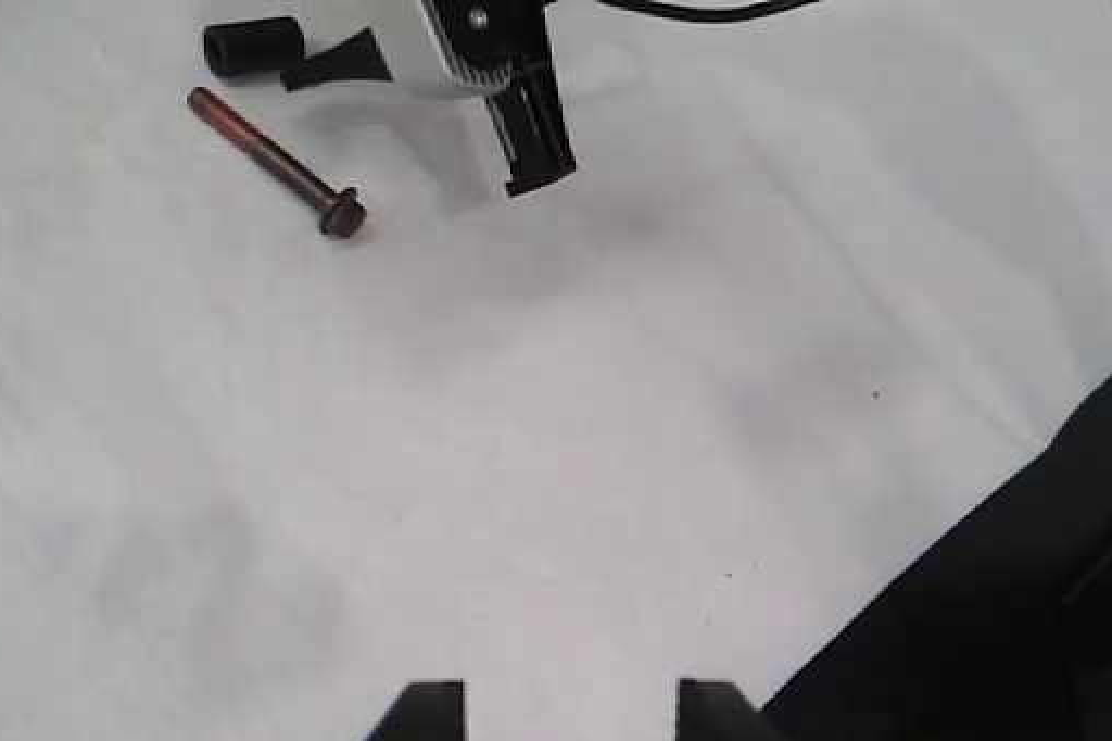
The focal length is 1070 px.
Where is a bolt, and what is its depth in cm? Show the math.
Location: (337, 207)
Edge pixels: (210, 91), (356, 227)
Size in pixels = sqrt((356 - 210)^2 + (227 - 91)^2) = 200 px
Physical size ≈ 6.9 cm
Distance = focal length * physical size / size in pixels = 1070 * 6.9 / 200 = 36.9 cm
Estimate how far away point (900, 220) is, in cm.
55.5
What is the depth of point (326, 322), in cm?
39.3
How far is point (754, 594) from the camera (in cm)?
42.9
